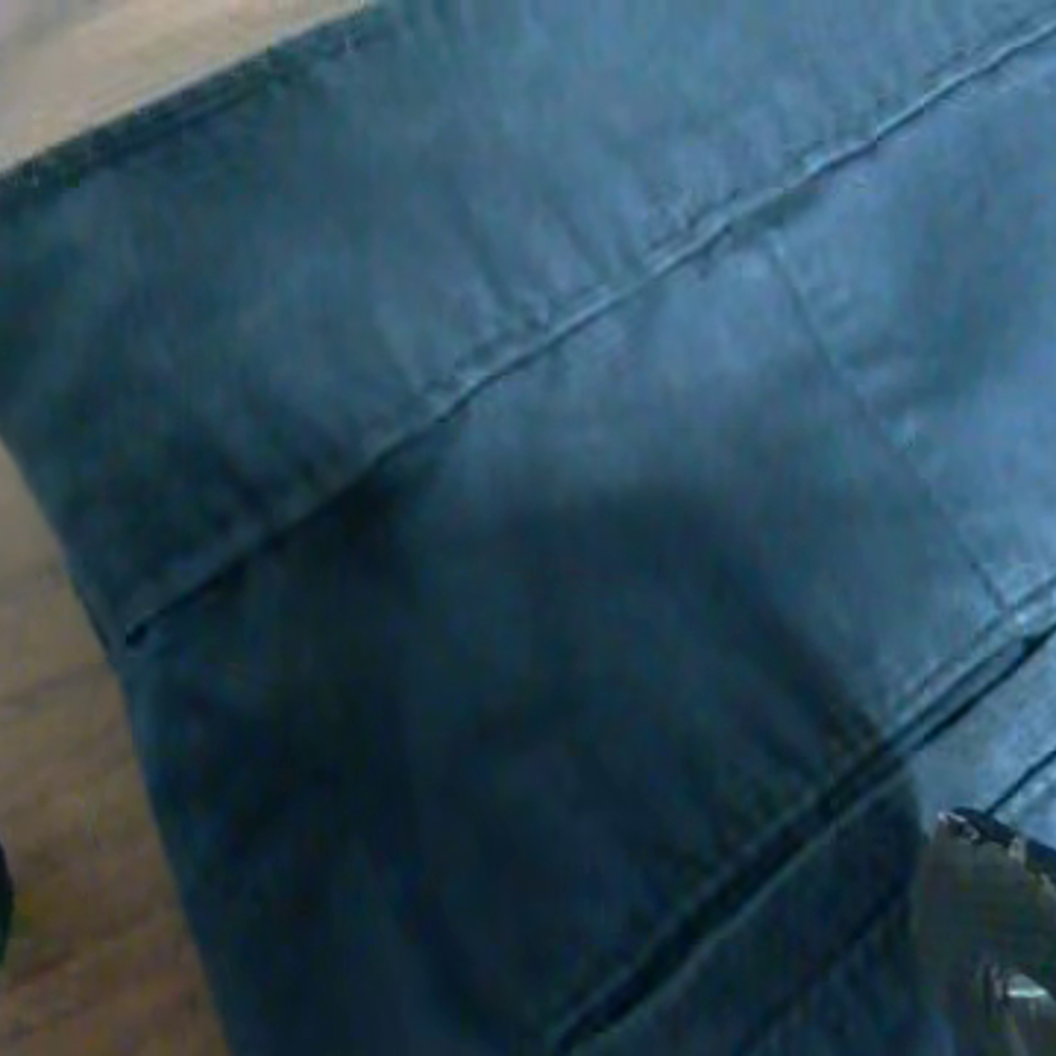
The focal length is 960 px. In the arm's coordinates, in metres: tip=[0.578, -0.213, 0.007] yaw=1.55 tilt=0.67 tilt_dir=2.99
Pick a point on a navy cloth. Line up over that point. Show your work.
Navy cloth: at (684, 397)
Spot straight below the gripper: (443, 853)
Gap right in the image ≈ 0.030 m
Gap up in the image ≈ 0.055 m
Image right, in the arm's axes = (cos(yaw), sin(yaw)) = (cos(1.55), sin(1.55)) = (0.021, 1.000)
Image up, in the arm's axes = (-sin(yaw), cos(yaw)) = (-1.000, 0.021)
Move = gap right · image right + gap up · image up = 0.030 · (0.021, 1.000) + 0.055 · (-1.000, 0.021) = (-0.054, 0.031) m
Goal = tip + move = (0.578, -0.213) + (-0.054, 0.031) = (0.524, -0.182) m
Length of the move = √((-0.054)² + 0.031²) = 0.062 m
Lined up before the move (within 0.02 m)? 0.062 ≥ 0.02, so no
